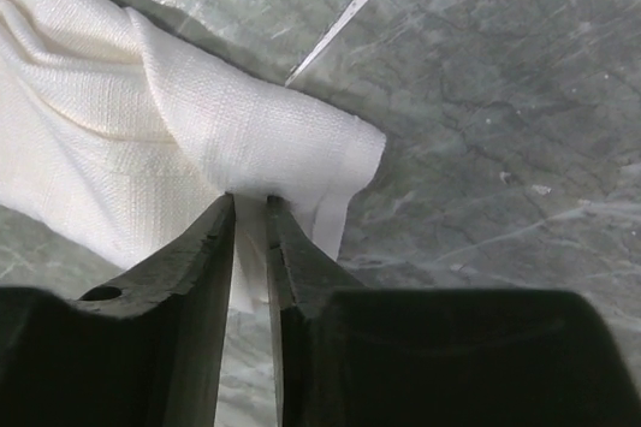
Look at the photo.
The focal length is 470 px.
From the wrist camera view, how far is the cloth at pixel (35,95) from the fingertips? Answer: The gap is 76 mm.
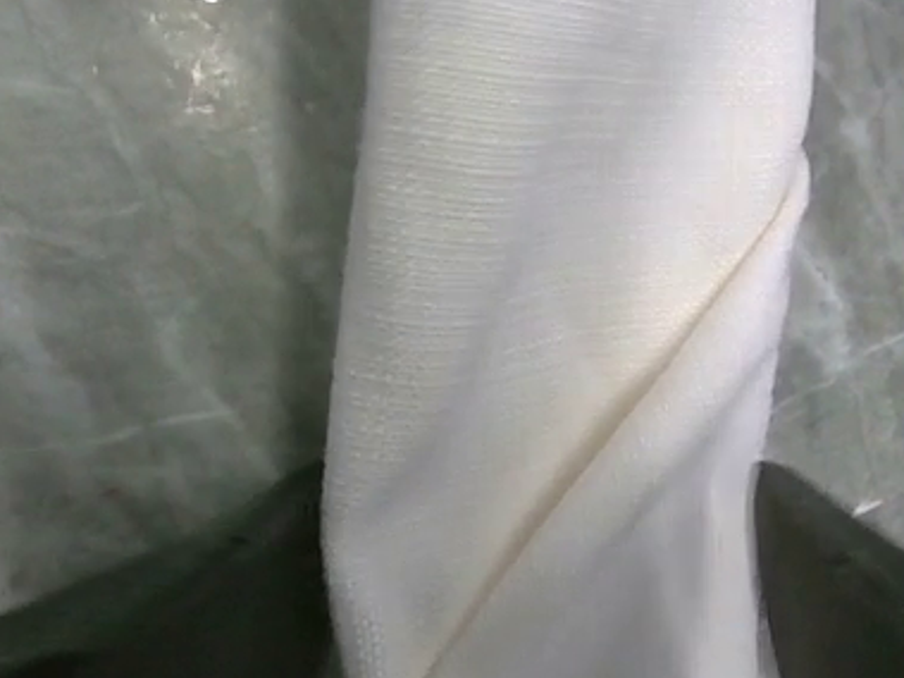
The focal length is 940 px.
From the wrist camera view, how far is the cloth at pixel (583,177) from the fingertips? Answer: The gap is 49 mm.
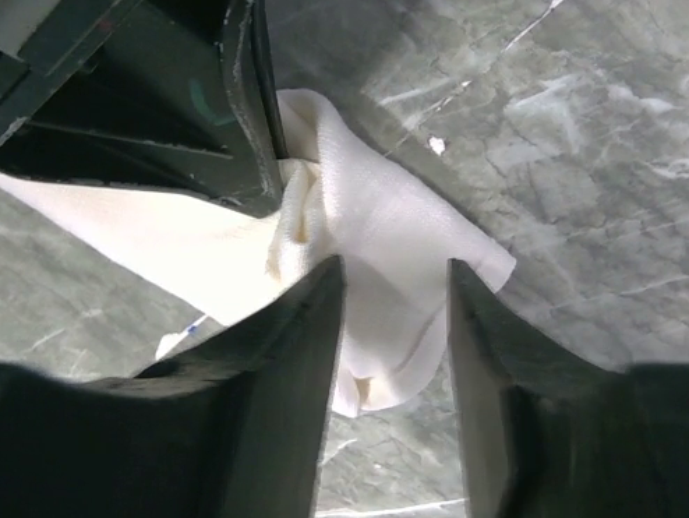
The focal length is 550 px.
From the wrist camera view, how far is the cloth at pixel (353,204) from the fingertips? Answer: The gap is 29 mm.
